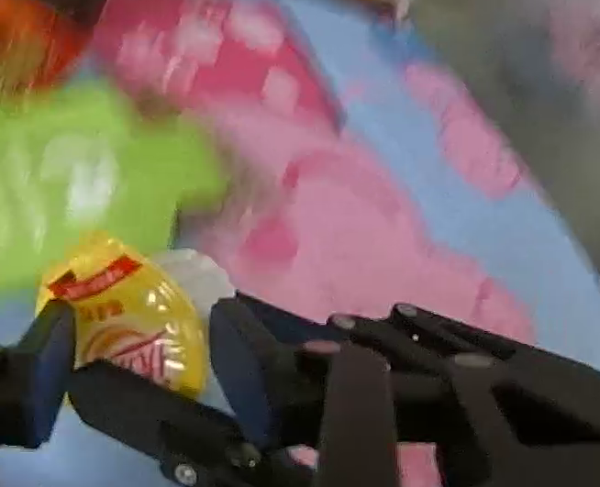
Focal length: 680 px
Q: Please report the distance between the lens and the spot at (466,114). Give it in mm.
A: 564
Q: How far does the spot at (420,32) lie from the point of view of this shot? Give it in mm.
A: 730
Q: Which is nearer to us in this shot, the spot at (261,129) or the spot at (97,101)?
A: spot at (97,101)
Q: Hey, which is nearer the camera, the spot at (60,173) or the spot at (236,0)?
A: spot at (60,173)
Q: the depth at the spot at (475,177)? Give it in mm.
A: 482
